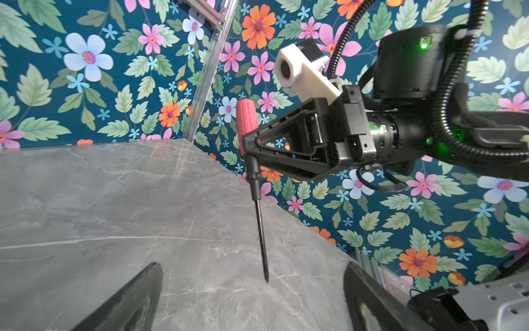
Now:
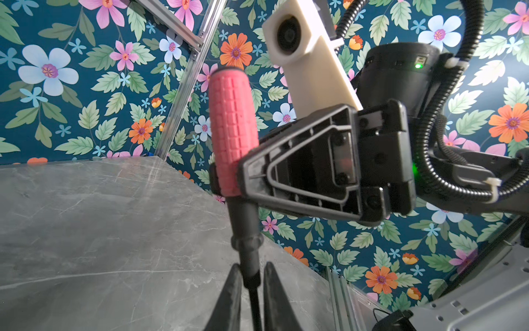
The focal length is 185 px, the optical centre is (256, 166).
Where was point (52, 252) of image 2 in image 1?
[102, 217]
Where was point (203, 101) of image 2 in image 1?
[226, 82]
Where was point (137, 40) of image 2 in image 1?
[162, 22]
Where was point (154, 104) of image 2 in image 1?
[180, 87]
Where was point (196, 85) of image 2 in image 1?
[218, 66]
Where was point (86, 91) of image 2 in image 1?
[120, 76]
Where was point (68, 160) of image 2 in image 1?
[109, 141]
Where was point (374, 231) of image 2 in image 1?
[411, 211]
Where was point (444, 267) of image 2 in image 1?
[497, 252]
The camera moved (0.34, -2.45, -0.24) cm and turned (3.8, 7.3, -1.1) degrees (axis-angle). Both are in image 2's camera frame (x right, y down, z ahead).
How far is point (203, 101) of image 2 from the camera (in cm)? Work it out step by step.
Match in image 1: (226, 82)
Lens distortion: small, but non-square pixels can throw off triangulation
Depth by eye ≈ 68.5 cm
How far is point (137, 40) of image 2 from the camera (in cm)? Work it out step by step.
Match in image 1: (162, 22)
Lens distortion: small, but non-square pixels can throw off triangulation
Depth by eye ≈ 47.4 cm
